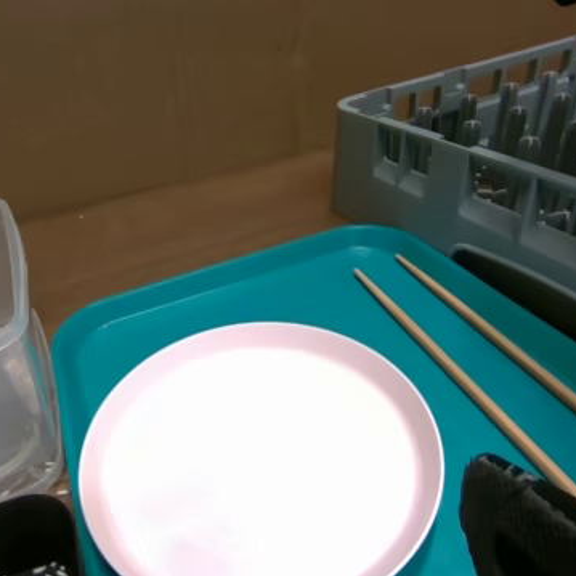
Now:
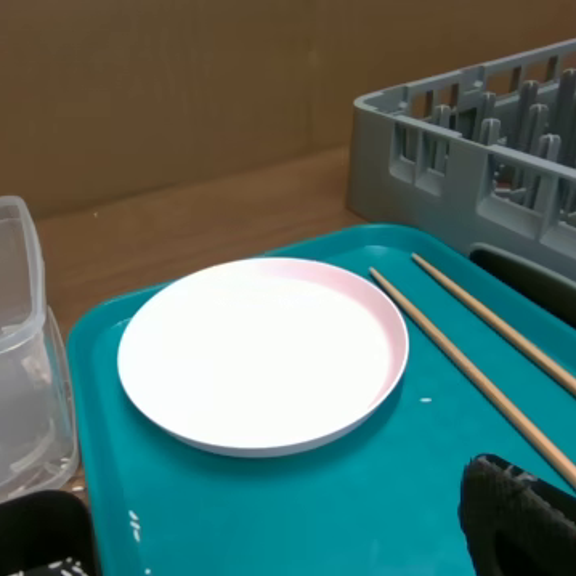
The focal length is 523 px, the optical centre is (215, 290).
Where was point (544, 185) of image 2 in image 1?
[524, 186]
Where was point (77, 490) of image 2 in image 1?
[62, 494]
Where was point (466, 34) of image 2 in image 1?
[448, 37]
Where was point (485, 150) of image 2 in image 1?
[466, 151]
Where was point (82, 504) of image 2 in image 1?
[66, 508]
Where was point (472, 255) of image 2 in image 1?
[455, 256]
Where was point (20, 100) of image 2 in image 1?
[4, 101]
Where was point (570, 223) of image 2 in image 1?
[549, 224]
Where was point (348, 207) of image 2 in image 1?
[333, 209]
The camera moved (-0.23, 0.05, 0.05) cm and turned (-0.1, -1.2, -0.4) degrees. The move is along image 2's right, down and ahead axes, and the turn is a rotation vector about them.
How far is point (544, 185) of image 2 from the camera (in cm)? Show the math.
Match in image 1: (524, 186)
Lens distortion: small
With the camera's turn undone = (524, 186) rotated by (0.1, 1.2, 0.4) degrees = (540, 186)
Disparity in x = 540 - 544 = -4 px, too small to triangulate
Estimated depth: about 33.0 cm
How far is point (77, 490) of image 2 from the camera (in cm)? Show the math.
Match in image 1: (62, 494)
Lens distortion: small
With the camera's turn undone = (62, 494) rotated by (0.1, 1.2, 0.4) degrees = (73, 491)
Disparity in x = 73 - 77 = -4 px, too small to triangulate
Estimated depth: about 28.3 cm
